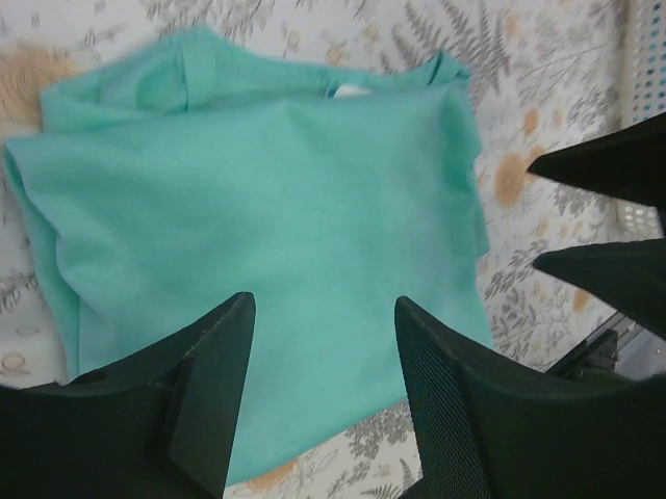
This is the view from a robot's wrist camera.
Prompt: Is the separation between the spot at x=470, y=460 and the camera under 5 cm?
Response: No.

Prompt: How far away from the viewer does the spot at x=100, y=167 sit? (Unit: cm)
Response: Approximately 15.0 cm.

Prompt: distance the spot at x=470, y=460 and the spot at x=100, y=167
(Unit: cm)
Response: Approximately 15.1 cm.

Prompt: Length of the straight line joining the spot at x=317, y=234 and the spot at x=137, y=241? (Unit: cm)
Response: Approximately 9.2 cm.

